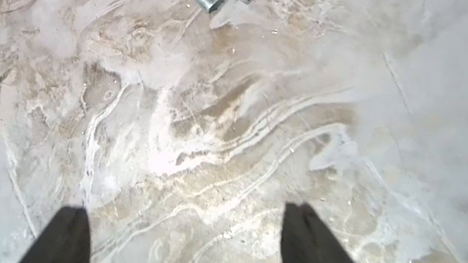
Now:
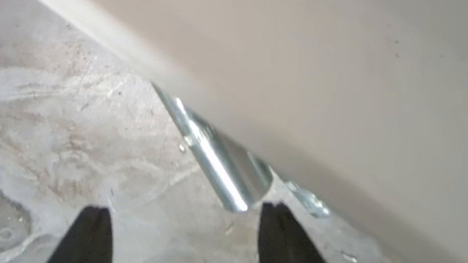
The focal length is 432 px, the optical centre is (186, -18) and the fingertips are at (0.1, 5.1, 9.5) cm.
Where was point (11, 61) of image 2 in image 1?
out of view
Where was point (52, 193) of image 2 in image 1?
[130, 58]
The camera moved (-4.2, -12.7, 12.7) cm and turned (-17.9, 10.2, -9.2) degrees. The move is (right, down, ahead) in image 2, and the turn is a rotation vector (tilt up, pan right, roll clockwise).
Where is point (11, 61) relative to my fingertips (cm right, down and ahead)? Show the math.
Match in image 1: out of view, so can't triangulate
Estimated depth ≈ 15.5 cm
Right of the camera ≈ -6.3 cm
Down from the camera ≈ 2.6 cm
From the fingertips = (right, down, depth) - fingertips = (-6.3, 2.6, 15.5) - (0.1, 5.1, 9.5) = (-6.4, -2.5, 6.0) cm
Would closing now pinch that exact spot? no
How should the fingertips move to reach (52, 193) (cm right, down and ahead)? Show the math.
Match in image 1: (130, 58)
Lens distortion: small
Without the rotation = (130, 58) rotated by (17.9, -10.2, 9.2) degrees = (48, -94)
Disparity in y = -94 - 193 = -287 px
Pixels from centre = -94 - (-18) = -76 px
Depth = (focal length · move down - pixels from centre · move ahead) / disparity = (432 · (-12.7) - (-76) · 12.7) / (-287) = (-5486.4 - (-965.2)) / (-287) = -4521.2 / (-287) = 15.8 cm
Right of the camera ≈ -4.9 cm
Down from the camera ≈ 7.2 cm
From the fingertips = (right, down, depth) - fingertips = (-4.9, 7.2, 15.8) - (0.1, 5.1, 9.5) = (-5.0, 2.1, 6.3) cm
Would closing now pinch that exact spot? no
